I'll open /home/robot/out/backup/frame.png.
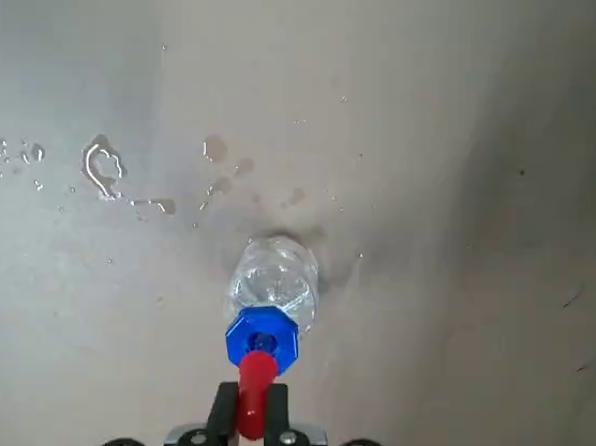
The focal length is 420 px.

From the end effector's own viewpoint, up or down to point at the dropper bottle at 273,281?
Up
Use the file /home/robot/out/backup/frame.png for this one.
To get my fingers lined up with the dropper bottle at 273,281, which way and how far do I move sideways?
0.6 centimetres right
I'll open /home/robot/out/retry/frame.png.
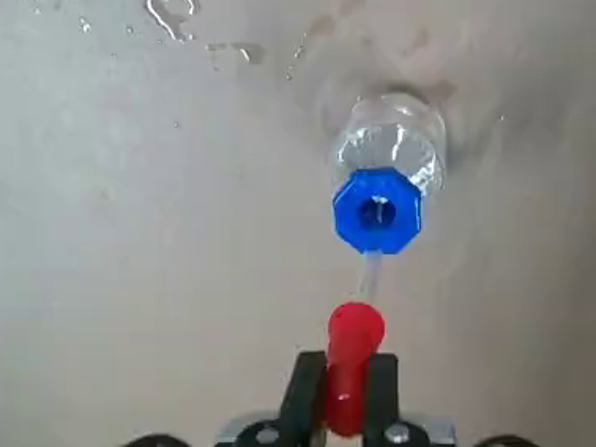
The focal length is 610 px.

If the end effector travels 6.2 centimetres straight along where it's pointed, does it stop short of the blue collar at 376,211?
Yep
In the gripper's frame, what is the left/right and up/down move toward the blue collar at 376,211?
0.5 centimetres right, 2.7 centimetres up
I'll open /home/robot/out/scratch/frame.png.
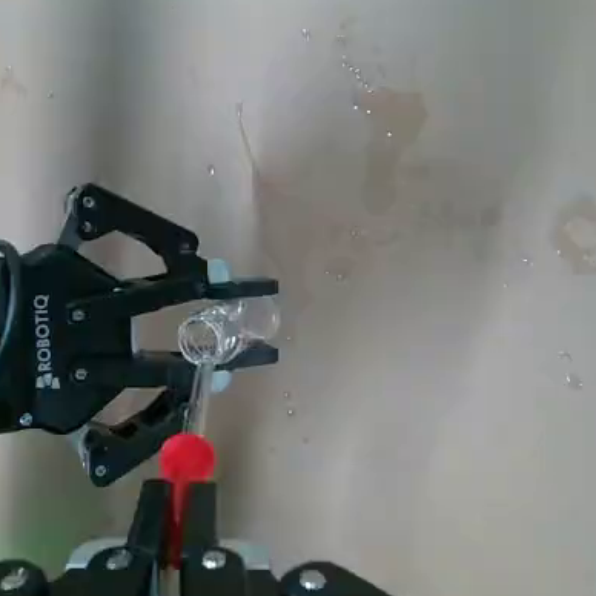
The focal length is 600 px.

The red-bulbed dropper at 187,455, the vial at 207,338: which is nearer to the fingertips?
The red-bulbed dropper
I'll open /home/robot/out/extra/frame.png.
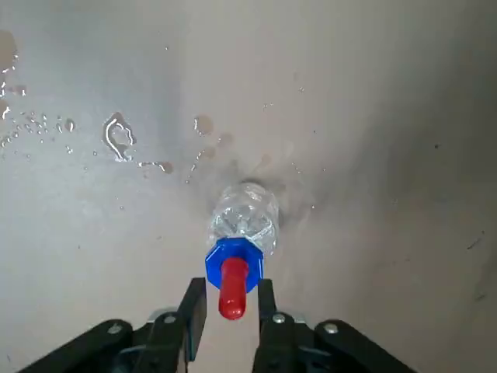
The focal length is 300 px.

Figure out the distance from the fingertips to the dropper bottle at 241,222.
Around 7.3 centimetres
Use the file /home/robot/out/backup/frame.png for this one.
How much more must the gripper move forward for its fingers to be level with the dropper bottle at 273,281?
Around 8.7 centimetres
